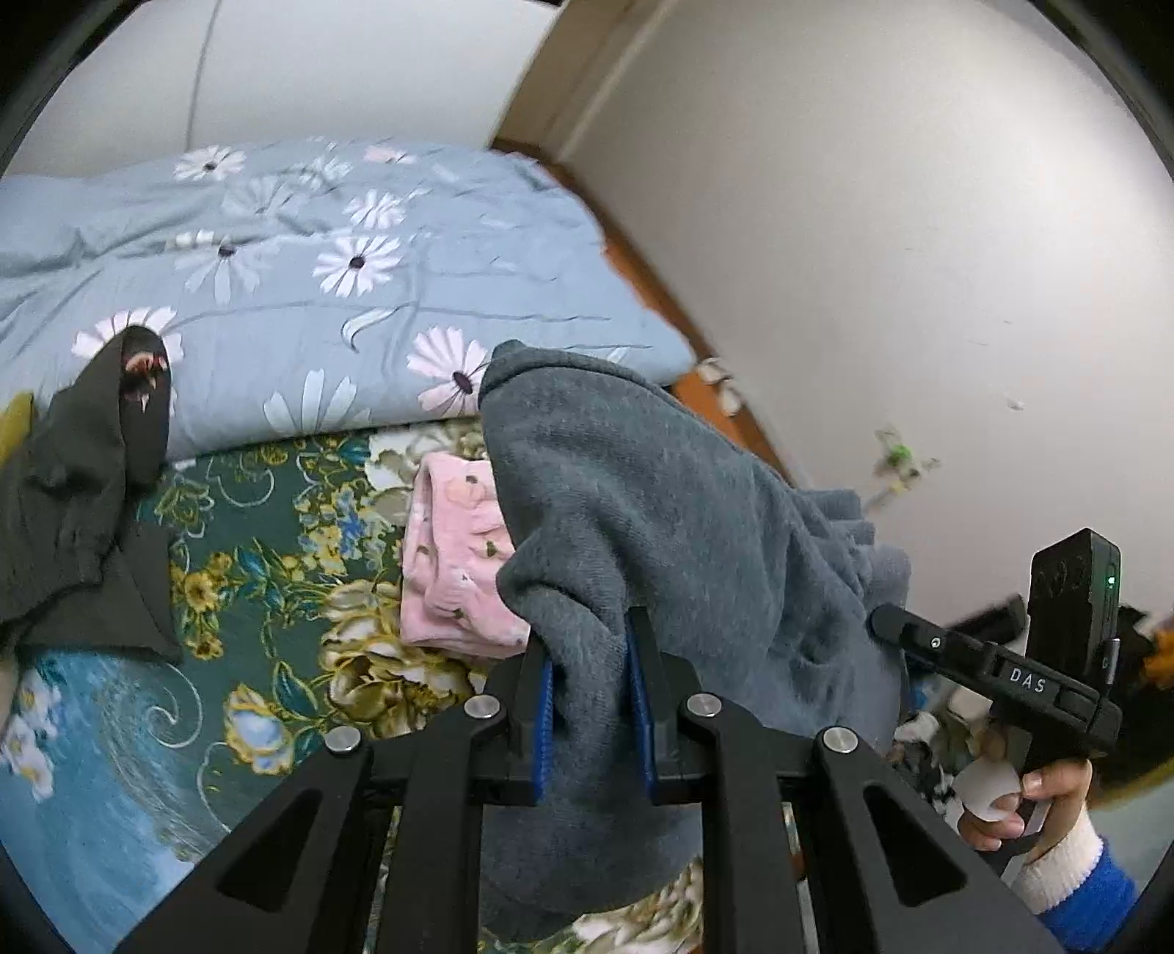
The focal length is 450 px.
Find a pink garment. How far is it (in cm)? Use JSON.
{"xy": [458, 544], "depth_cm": 42.7}
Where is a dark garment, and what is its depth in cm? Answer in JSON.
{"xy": [625, 498], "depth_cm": 12.5}
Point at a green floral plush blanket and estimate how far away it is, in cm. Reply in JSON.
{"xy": [266, 607], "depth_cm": 38.8}
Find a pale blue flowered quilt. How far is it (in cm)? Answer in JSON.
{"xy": [320, 286], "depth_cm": 49.4}
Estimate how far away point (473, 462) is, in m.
0.45
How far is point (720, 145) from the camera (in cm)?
153.8
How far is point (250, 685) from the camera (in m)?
0.34
